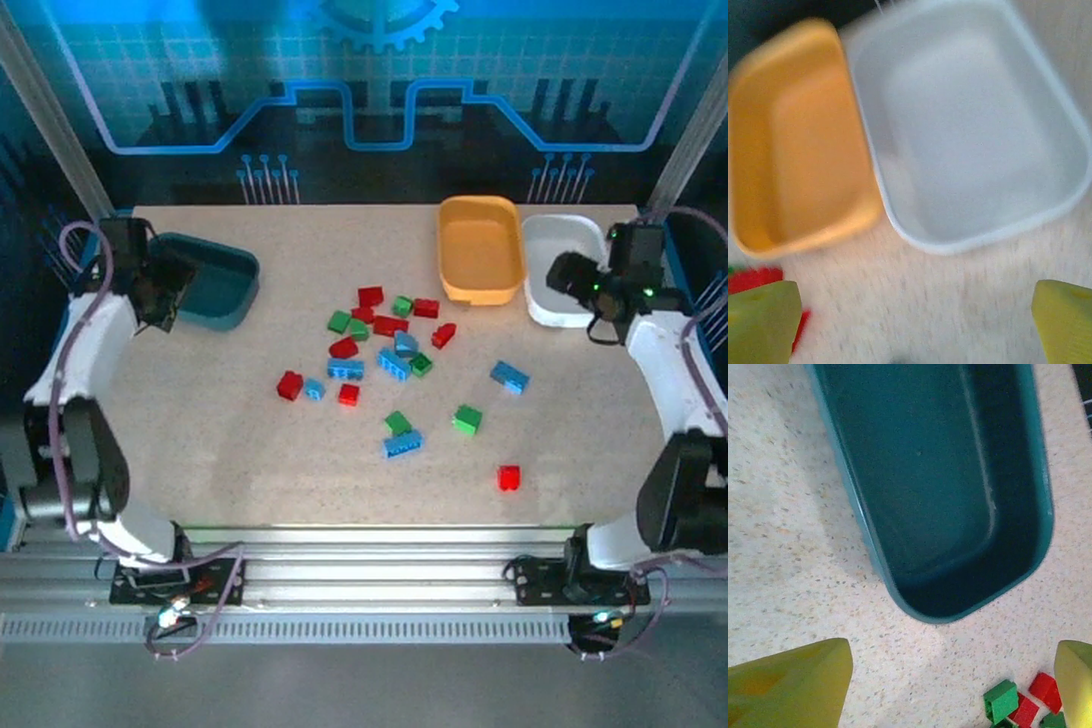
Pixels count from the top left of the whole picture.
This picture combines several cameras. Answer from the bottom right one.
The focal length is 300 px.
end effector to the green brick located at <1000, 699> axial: 5.8 inches
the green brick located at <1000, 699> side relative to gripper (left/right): right
